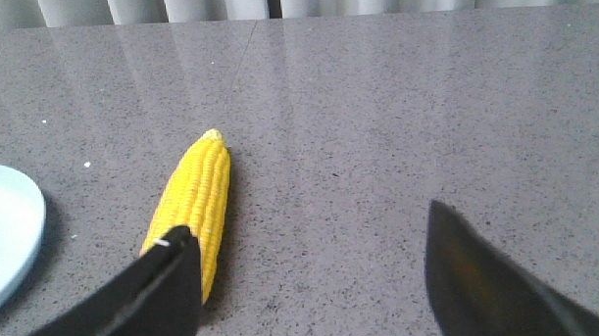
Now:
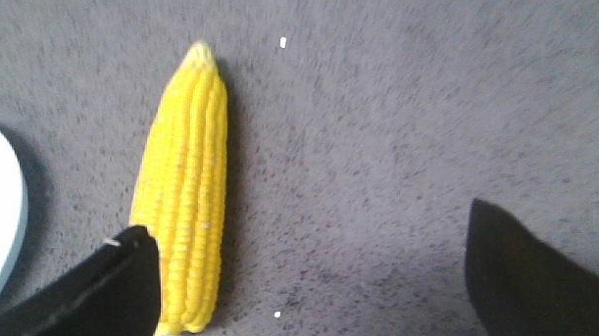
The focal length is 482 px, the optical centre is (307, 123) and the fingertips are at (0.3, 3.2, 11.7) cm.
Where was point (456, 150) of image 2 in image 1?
[405, 204]
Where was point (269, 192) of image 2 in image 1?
[257, 232]
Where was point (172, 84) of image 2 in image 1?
[191, 148]
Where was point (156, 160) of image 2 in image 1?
[174, 188]
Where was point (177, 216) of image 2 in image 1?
[189, 219]
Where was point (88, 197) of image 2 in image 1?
[108, 238]
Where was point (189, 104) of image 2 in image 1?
[203, 158]
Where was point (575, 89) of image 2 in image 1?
[493, 167]
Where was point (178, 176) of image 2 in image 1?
[192, 196]
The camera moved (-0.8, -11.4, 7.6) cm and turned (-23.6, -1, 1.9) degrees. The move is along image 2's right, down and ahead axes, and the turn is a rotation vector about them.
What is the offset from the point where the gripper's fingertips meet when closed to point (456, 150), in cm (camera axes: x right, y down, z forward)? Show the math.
Match in image 1: (405, 204)
Lens distortion: small
Corrected for the turn = (405, 204) rotated by (23.6, 1, -1.9) degrees = (415, -1)
Parallax in y = -1 − 150 = -151 px
Pixels from centre = -1 − 123 = -124 px
Depth = (focal length × move down − pixels from centre × move ahead) ÷ parallax = (482 × (-11.4) − (-124) × 7.6) ÷ (-151) = (-5494.8 − (-942.4)) ÷ (-151) = -4552.4 ÷ (-151) = 30.1 cm
Right of the camera = (x − centre x) × depth ÷ focal length = (456 − 307) × 30.1 ÷ 482 = 9.3 cm
Down from the camera = (y − centre y) × depth ÷ focal length = (150 − 123) × 30.1 ÷ 482 = 1.7 cm
From the fingertips = (right, down, depth) − fingertips = (9.3, 1.7, 30.1) − (0.3, 3.2, 11.7) = (9.0, -1.5, 18.4) cm
Between the fingers? no
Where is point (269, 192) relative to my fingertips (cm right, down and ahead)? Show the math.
Match in image 1: (257, 232)
Lens distortion: small
Corrected for the turn = (257, 232) rotated by (23.6, 1, -1.9) degrees = (266, 32)
Parallax in y = 32 − 192 = -160 px
Pixels from centre = 32 − 123 = -91 px
Depth = (focal length × move down − pixels from centre × move ahead) ÷ parallax = (482 × (-11.4) − (-91) × 7.6) ÷ (-160) = (-5494.8 − (-691.6)) ÷ (-160) = -4803.2 ÷ (-160) = 30.0 cm
Right of the camera = (x − centre x) × depth ÷ focal length = (269 − 307) × 30.0 ÷ 482 = -2.4 cm
Down from the camera = (y − centre y) × depth ÷ focal length = (192 − 123) × 30.0 ÷ 482 = 4.3 cm
From the fingertips = (right, down, depth) − fingertips = (-2.4, 4.3, 30.0) − (0.3, 3.2, 11.7) = (-2.7, 1.1, 18.3) cm
Between the fingers? no
